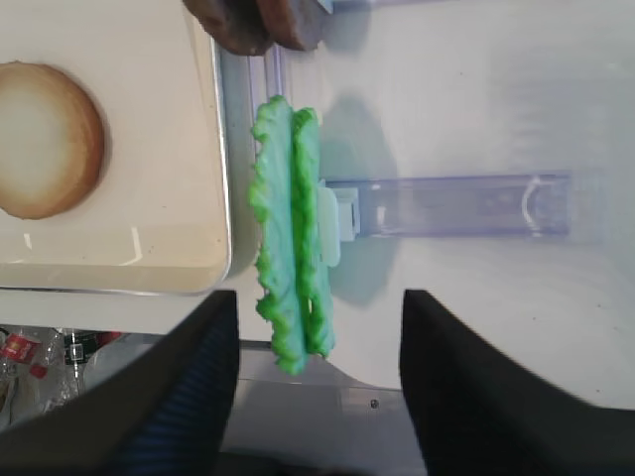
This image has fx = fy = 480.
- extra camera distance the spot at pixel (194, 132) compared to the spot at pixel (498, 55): 4.0 centimeters
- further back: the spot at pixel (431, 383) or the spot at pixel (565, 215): the spot at pixel (565, 215)
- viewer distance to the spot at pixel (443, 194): 27.1 centimeters
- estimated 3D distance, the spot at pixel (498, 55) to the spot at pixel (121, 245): 25.2 centimeters
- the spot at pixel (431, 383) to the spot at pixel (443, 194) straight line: 18.6 centimeters
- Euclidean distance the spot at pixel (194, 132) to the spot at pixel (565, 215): 21.4 centimeters
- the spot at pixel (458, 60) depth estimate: 25.7 centimeters
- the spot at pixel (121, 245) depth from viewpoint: 31.7 centimeters
